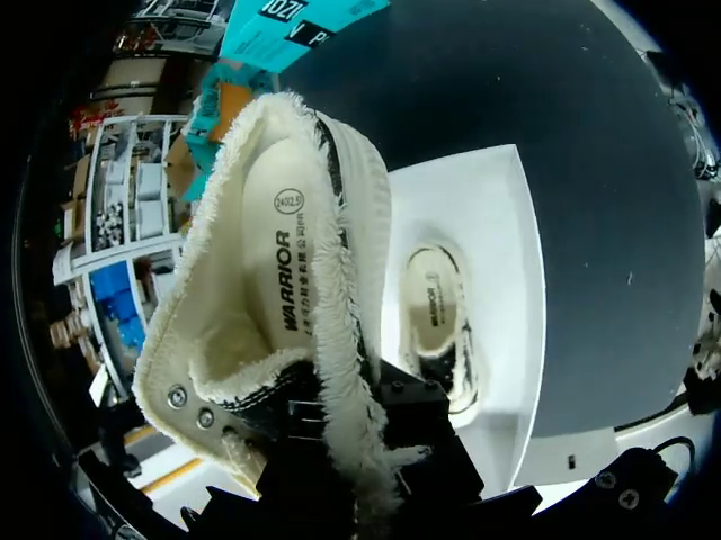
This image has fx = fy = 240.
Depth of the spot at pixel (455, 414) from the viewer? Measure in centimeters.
Maybe 26.0 centimeters.
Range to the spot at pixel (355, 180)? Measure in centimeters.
Roughly 8.4 centimeters.
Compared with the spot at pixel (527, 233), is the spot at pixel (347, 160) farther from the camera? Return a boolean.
False
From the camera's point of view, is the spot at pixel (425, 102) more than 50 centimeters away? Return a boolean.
False
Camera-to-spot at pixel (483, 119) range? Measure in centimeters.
I'd estimate 21.3 centimeters.
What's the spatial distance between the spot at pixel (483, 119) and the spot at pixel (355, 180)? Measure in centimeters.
roughly 24.4 centimeters
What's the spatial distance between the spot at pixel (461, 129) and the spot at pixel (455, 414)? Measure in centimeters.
Looks like 35.8 centimeters.
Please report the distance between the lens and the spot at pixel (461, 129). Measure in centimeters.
Somewhere near 23.1 centimeters.
